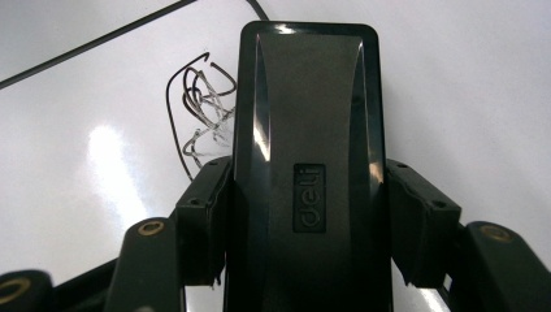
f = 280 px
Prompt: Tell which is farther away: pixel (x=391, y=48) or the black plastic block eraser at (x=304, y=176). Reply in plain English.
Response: Looking at pixel (x=391, y=48) and the black plastic block eraser at (x=304, y=176), the one further back is pixel (x=391, y=48).

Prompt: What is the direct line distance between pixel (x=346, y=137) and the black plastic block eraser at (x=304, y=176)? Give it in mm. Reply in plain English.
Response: The distance from pixel (x=346, y=137) to the black plastic block eraser at (x=304, y=176) is 16mm.

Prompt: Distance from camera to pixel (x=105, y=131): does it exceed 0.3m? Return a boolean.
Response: False

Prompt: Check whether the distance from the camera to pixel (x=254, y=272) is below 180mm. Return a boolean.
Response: True

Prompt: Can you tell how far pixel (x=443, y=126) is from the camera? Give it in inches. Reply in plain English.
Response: Pixel (x=443, y=126) lies at roughly 5.1in from the camera.

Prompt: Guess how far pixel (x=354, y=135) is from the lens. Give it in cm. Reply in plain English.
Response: The range from the camera to pixel (x=354, y=135) is 7.9cm.

